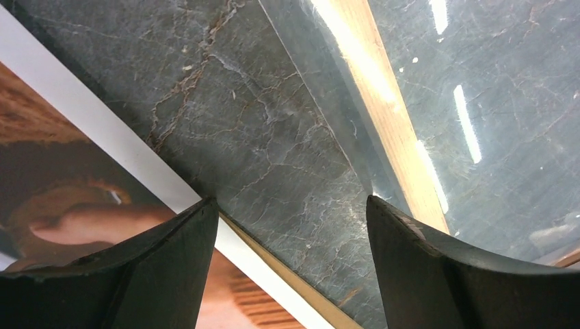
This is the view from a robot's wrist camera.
Query: Find the depth of the surface at (472, 171). In metres, please.
Result: Somewhere near 0.18 m.
Query: For the surface at (501, 16) and the surface at (470, 151), whose distance to the camera is larger?
Result: Looks like the surface at (470, 151).
Query: Is the surface at (288, 220) nearer than 0.1 m to the camera or not? Return a boolean.
Result: False
Query: Depth-wise, which is further back, the surface at (433, 59) or the surface at (111, 68)?
Result: The surface at (433, 59) sits farther back.
Query: Quick one: depth of the surface at (431, 110)? In metres, please.
Result: 0.15 m, roughly.
Query: How much distance lies between the surface at (470, 151) and the surface at (433, 59), point to point? In metres, please.
Result: Approximately 0.06 m.
